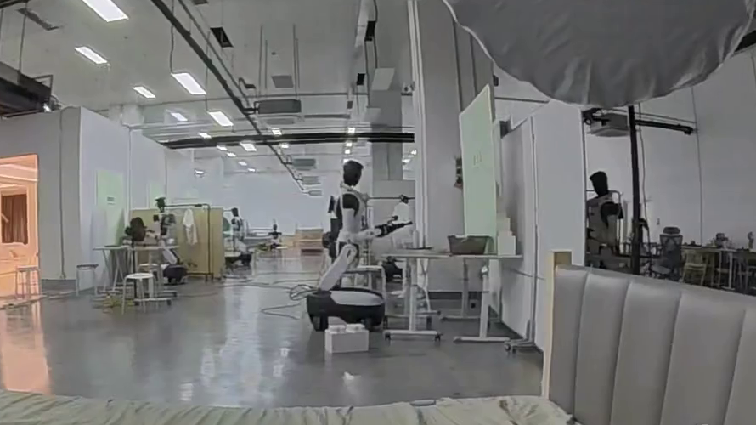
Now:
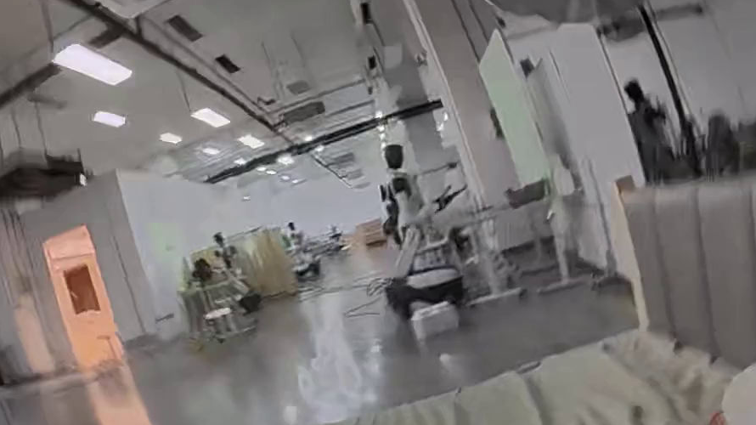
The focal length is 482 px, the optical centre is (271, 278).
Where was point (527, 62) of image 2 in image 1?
[507, 124]
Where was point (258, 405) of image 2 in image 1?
[156, 376]
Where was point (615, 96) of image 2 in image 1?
[580, 181]
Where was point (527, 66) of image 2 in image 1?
[505, 127]
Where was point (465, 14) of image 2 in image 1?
[463, 61]
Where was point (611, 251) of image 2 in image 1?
[533, 320]
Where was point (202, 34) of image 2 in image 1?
[207, 0]
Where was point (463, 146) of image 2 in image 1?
[421, 183]
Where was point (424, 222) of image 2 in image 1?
[362, 243]
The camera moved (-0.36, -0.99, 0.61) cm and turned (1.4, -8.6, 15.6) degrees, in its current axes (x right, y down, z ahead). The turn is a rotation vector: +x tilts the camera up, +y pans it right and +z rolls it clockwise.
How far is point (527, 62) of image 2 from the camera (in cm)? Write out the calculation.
In image 1: (507, 124)
Lens distortion: too large to triangulate
Estimated depth ≈ 363.8 cm
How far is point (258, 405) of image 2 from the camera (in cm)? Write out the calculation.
In image 1: (156, 376)
Lens distortion: small
With the camera's turn undone = (156, 376) rotated by (-1.4, 8.6, -15.6) degrees = (261, 403)
Disparity in x = 261 - 258 = 3 px, too small to triangulate
Estimated depth ≈ 320.3 cm
